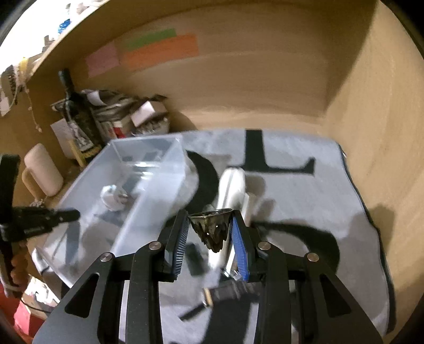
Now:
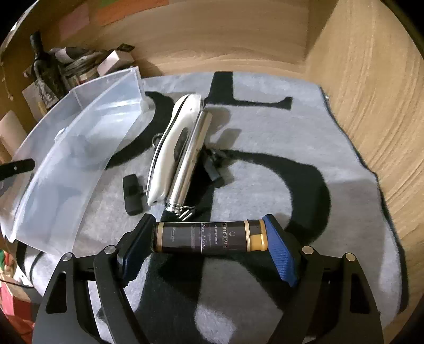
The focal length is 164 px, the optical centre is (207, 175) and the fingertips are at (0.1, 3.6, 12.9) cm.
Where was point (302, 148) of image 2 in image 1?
[322, 214]
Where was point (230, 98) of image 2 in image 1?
[263, 165]
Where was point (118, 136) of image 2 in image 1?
[166, 200]
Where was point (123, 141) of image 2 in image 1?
[172, 206]
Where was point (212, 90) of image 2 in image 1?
[246, 155]
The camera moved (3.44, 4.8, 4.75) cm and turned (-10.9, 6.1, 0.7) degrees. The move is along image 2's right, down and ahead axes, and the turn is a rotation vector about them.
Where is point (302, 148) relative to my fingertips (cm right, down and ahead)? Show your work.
In image 1: (322, 214)
Lens distortion: too large to triangulate
Depth ≈ 16.7 cm
Right of the camera ≈ 11.1 cm
Down from the camera ≈ -3.3 cm
Offset = (right, down, depth) − fingertips = (11.1, -3.3, 16.7) − (0.1, 3.6, 12.9) = (11.0, -6.9, 3.8) cm
Between the fingers? no
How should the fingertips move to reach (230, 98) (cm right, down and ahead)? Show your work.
In image 1: (263, 165)
Lens distortion: too large to triangulate
Depth ≈ 24.4 cm
Right of the camera ≈ 3.8 cm
Down from the camera ≈ -12.6 cm
Offset = (right, down, depth) − fingertips = (3.8, -12.6, 24.4) − (0.1, 3.6, 12.9) = (3.7, -16.2, 11.5) cm
Between the fingers? no
